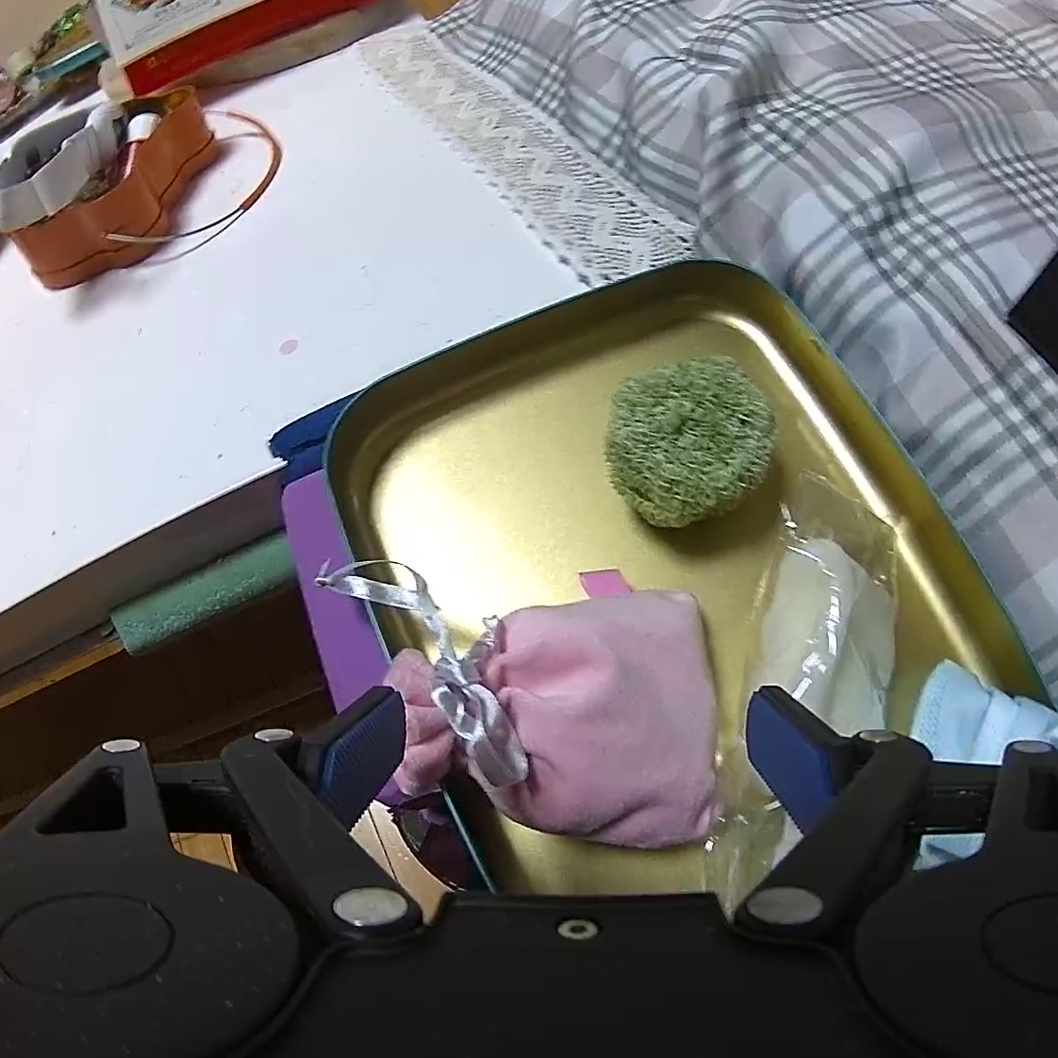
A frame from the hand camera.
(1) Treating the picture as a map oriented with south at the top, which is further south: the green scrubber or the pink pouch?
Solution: The green scrubber
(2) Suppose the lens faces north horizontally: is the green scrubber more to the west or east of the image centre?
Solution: East
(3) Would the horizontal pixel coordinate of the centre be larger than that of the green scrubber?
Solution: No
